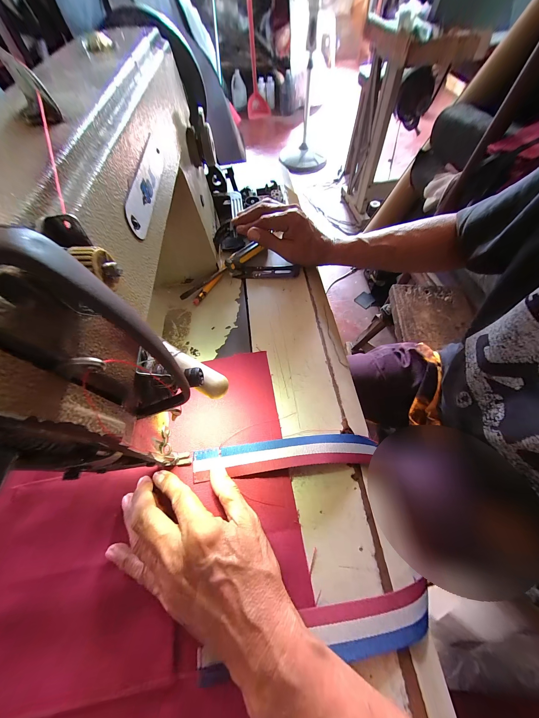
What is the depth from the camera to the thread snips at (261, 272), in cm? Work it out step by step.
Edges: (231, 272), (299, 272)
Actual size parallel to the image plane ≈ 10.8 cm
Size in pixels = 299 − 231 = 68 px
Focal length ≈ 230 px
Depth = focal length × actual size / size in pixels = 230 × 10.8 / 68 = 36.5 cm
